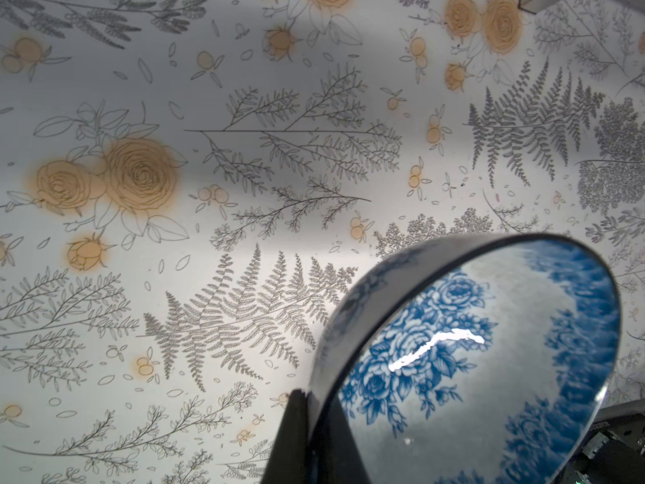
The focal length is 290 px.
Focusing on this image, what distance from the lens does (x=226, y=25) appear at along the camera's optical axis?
0.173m

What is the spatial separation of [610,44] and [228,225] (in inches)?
14.71

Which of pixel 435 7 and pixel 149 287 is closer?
pixel 149 287

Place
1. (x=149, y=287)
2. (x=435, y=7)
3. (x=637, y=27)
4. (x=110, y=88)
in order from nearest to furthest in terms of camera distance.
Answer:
(x=110, y=88) < (x=149, y=287) < (x=435, y=7) < (x=637, y=27)

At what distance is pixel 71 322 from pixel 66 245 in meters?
0.048

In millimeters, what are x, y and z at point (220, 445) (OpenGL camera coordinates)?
(-82, -152, -228)

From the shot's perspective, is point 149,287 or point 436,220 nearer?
point 149,287

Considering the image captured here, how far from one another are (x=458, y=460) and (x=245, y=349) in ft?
0.486

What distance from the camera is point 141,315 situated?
0.623ft

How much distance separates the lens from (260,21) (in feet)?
0.587

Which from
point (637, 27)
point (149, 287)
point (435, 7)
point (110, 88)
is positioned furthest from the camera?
point (637, 27)

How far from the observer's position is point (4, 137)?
0.149 meters

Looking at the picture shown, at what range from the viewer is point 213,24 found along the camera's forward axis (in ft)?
0.561

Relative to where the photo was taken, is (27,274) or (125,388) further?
(125,388)

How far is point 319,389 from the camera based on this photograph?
0.077m

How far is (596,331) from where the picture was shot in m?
0.112

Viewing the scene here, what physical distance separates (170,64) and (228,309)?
6.04 inches

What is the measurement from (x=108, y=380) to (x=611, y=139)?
48.4 cm

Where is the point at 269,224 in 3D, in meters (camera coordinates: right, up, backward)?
(-0.038, 0.012, -0.206)

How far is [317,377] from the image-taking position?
0.082 metres

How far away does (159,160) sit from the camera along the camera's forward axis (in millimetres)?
175

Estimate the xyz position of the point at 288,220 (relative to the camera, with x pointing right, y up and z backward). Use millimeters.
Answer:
(-25, 15, -210)

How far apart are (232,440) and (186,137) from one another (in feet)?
0.719
